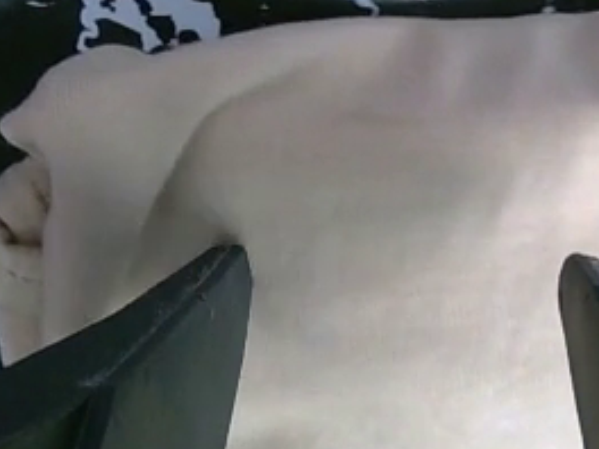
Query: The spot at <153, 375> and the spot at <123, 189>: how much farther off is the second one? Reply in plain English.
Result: Depth difference is 4.3 cm.
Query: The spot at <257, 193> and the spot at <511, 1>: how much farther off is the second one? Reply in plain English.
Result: Depth difference is 3.1 cm.
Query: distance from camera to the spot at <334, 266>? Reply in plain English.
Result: Estimated at 16.2 cm.
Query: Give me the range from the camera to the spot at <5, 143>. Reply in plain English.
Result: Estimated at 15.4 cm.
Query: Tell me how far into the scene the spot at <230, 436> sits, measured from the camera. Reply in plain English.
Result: The camera is 17.0 cm from the spot at <230, 436>.
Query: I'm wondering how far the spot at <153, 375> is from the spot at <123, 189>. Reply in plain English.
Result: Around 5.0 cm.
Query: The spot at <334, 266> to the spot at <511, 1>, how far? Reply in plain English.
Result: Around 7.1 cm.
